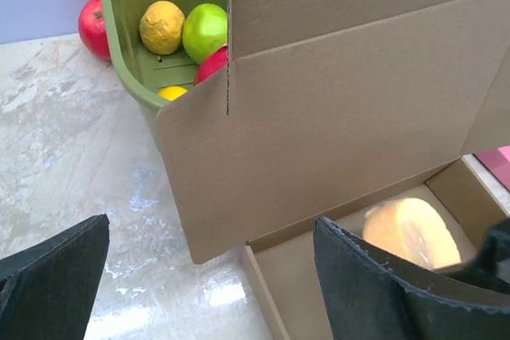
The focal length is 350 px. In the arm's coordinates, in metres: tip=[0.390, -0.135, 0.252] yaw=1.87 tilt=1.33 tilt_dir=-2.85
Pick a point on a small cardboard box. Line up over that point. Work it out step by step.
Small cardboard box: pixel (367, 76)
Going straight down, the gripper lands at: (211, 299)
Error right in the image ≈ 0.110 m
Error up in the image ≈ 0.124 m
Image right, in the arm's axes = (cos(yaw), sin(yaw)) = (cos(1.87), sin(1.87)) = (-0.295, 0.956)
Image up, in the arm's axes = (-sin(yaw), cos(yaw)) = (-0.956, -0.295)
Move = error right × image right + error up × image up = 0.110 × (-0.295, 0.956) + 0.124 × (-0.956, -0.295) = (-0.151, 0.069) m
Target = tip + move = (0.390, -0.135) + (-0.151, 0.069) = (0.239, -0.066) m
Distance to move = √((-0.151)² + 0.069²) = 0.166 m
Already lined up (within 0.02 m)? 0.166 ≥ 0.02, so no
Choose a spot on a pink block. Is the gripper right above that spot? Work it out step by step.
Pink block: pixel (497, 160)
Going straight down, the gripper lands at: (211, 299)
Error right in the image ≈ 0.351 m
Error up in the image ≈ 0.158 m
Image right, in the arm's axes = (cos(yaw), sin(yaw)) = (cos(1.87), sin(1.87)) = (-0.295, 0.956)
Image up, in the arm's axes = (-sin(yaw), cos(yaw)) = (-0.956, -0.295)
Move = error right × image right + error up × image up = 0.351 × (-0.295, 0.956) + 0.158 × (-0.956, -0.295) = (-0.255, 0.289) m
Target = tip + move = (0.390, -0.135) + (-0.255, 0.289) = (0.135, 0.154) m
Distance to move = √((-0.255)² + 0.289²) = 0.385 m
Lined up (within 0.02 m)? 0.385 ≥ 0.02, so no
